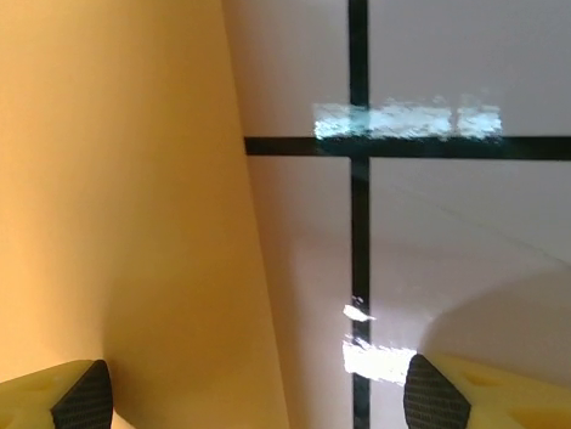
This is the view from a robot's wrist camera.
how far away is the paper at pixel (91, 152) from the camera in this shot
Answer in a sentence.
The image puts the paper at pixel (91, 152) at a depth of 8.9 centimetres.
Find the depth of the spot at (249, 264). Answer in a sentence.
Seen from the camera, the spot at (249, 264) lies at a depth of 9.5 centimetres.
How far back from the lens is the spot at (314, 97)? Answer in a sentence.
The estimated depth of the spot at (314, 97) from the camera is 9.3 centimetres.
